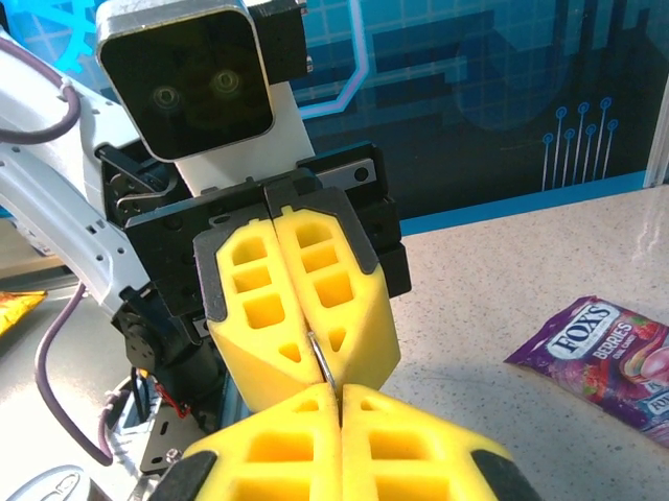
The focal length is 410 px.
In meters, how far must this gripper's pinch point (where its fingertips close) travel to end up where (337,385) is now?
0.005

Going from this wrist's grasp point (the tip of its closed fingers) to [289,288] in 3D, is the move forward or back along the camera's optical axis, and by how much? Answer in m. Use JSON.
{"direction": "forward", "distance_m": 0.021}

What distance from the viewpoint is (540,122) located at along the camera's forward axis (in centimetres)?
66.4

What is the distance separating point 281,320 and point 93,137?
0.778 feet

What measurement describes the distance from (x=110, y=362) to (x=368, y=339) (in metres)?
0.534

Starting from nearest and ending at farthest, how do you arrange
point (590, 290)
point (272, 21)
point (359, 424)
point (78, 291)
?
1. point (359, 424)
2. point (272, 21)
3. point (78, 291)
4. point (590, 290)

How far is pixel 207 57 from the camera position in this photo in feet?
0.373

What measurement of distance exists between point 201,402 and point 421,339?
0.813 ft

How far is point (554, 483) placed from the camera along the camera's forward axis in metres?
0.313

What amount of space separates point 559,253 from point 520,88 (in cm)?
26.9

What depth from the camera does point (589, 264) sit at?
0.524m

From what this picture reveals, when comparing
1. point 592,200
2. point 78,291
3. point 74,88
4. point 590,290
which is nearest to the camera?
point 74,88

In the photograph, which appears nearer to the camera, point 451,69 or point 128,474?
point 128,474

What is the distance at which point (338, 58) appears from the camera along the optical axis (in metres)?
0.586

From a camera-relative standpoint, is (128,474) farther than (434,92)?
No

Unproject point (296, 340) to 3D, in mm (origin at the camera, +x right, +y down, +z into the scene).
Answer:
(-10, 22, 102)

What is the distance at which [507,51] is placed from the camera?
602 mm

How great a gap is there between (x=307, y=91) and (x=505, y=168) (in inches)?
14.16

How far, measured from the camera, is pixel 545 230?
0.610 meters

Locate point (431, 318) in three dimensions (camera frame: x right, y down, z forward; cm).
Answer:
(11.4, 7.7, 49.2)

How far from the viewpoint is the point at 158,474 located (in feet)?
1.237

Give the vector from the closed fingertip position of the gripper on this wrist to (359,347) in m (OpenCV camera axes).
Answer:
(0.004, -0.012, 0.008)

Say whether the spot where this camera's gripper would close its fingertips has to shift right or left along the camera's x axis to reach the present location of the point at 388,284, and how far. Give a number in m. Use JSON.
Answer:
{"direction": "right", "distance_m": 0.021}

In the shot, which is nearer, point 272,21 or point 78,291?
point 272,21

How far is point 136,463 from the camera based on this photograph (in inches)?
15.42

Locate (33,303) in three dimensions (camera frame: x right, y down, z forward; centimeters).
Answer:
(-48.2, 7.7, 64.5)

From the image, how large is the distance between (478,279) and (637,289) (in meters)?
0.177
